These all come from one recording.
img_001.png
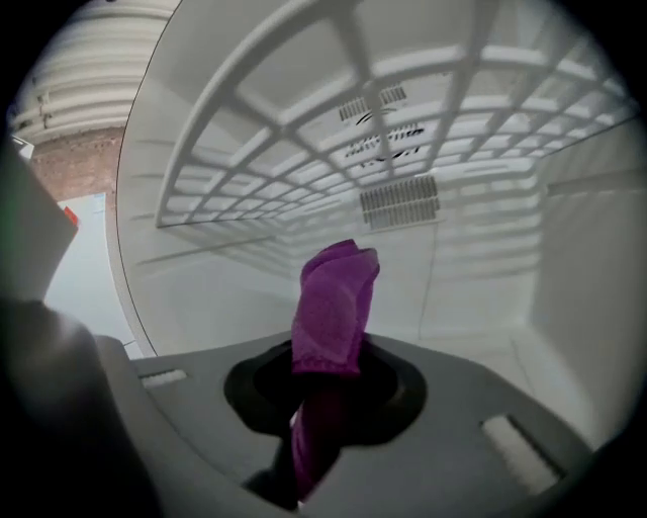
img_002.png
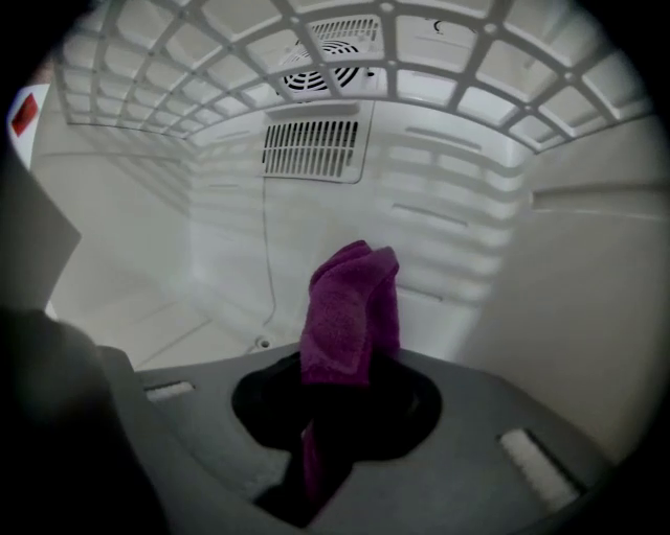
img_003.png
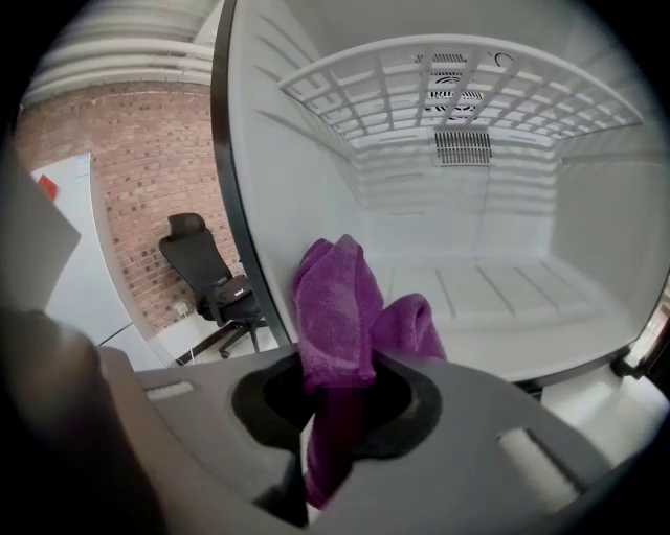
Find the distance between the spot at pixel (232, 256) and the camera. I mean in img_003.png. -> That's 135.4 cm.
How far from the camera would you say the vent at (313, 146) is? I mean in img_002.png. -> Looks like 11.3 cm.
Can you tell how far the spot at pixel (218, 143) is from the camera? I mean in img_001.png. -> About 13.8 cm from the camera.
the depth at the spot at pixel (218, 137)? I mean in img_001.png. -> About 13.7 cm from the camera.
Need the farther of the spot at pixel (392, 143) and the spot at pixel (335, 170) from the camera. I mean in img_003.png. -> I'd go with the spot at pixel (392, 143).
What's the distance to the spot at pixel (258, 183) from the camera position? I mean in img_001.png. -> Approximately 9.7 cm.
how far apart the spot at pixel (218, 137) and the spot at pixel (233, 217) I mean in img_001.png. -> They're about 10.5 cm apart.
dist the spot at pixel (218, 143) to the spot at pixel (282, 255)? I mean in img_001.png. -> They're about 17.9 cm apart.
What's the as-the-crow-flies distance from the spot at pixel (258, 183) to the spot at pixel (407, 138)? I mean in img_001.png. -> 10.2 cm or so.
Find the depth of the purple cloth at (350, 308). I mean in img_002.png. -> Around 8.2 cm.
